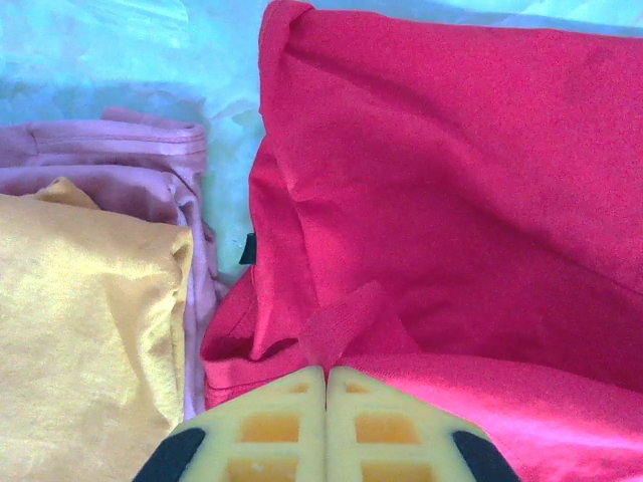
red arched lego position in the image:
Not found.
farther from camera (the spot at pixel column 437, row 291 vs the spot at pixel column 29, row 242):
spot at pixel column 437, row 291
red t-shirt (x, y):
column 452, row 171
pinkish folded t-shirt (x, y):
column 121, row 161
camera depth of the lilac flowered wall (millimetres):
Not in the image.
camera range gap the spot at pixel column 232, row 244 over the spot at pixel column 298, row 62 (millimetres):
35
